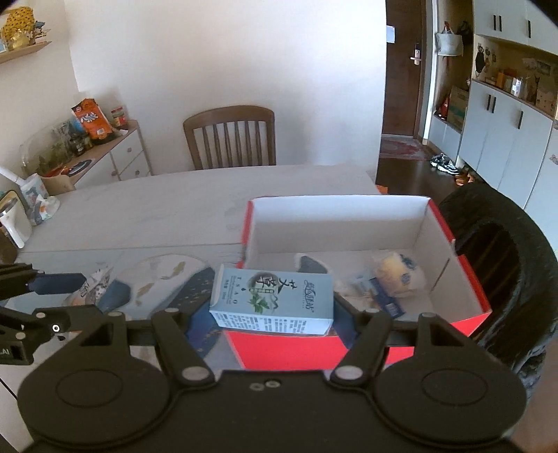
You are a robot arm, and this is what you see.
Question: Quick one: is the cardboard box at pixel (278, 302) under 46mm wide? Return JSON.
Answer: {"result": true}

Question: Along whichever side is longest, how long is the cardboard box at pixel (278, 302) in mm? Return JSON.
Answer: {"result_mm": 63}

